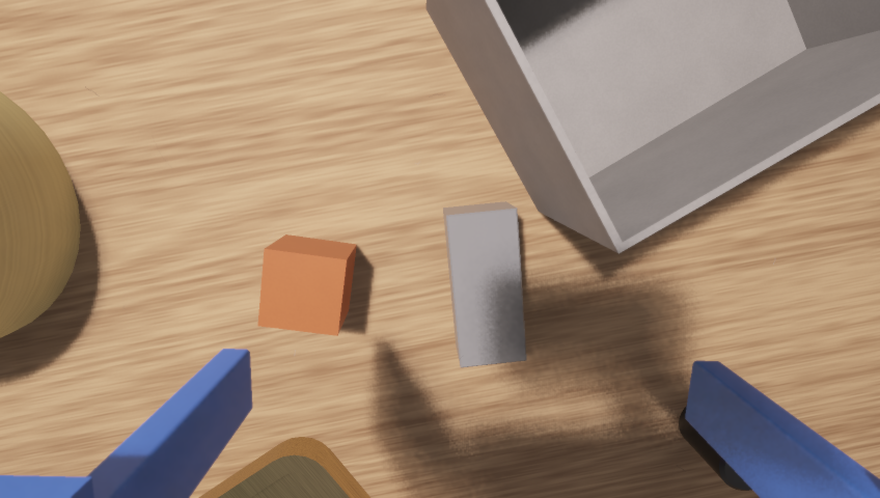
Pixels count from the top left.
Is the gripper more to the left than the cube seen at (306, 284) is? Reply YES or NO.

NO.

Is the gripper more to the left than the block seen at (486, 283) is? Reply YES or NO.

YES.

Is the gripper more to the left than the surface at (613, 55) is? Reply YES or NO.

YES.

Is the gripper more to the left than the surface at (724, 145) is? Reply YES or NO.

YES.

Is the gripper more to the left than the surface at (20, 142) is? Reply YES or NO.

NO.

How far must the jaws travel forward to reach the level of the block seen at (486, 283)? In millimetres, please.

73

